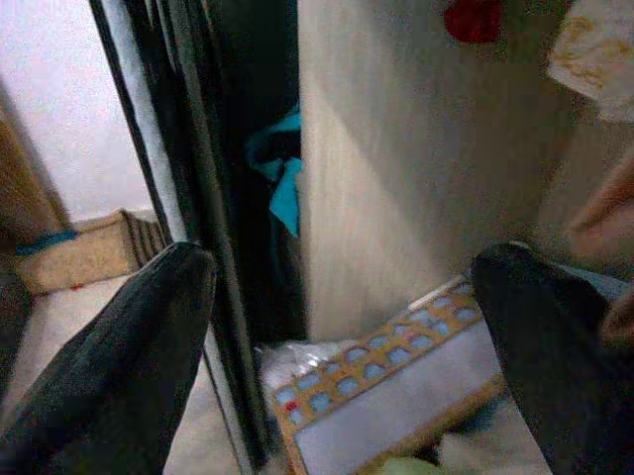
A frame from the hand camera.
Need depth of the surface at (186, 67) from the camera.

Close to 30.4 centimeters.

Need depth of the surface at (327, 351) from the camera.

Close to 58.8 centimeters.

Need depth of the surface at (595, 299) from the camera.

Close to 6.9 centimeters.

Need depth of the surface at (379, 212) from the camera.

Close to 51.0 centimeters.

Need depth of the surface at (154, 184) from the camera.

Close to 29.7 centimeters.

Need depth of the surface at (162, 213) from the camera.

Close to 31.6 centimeters.

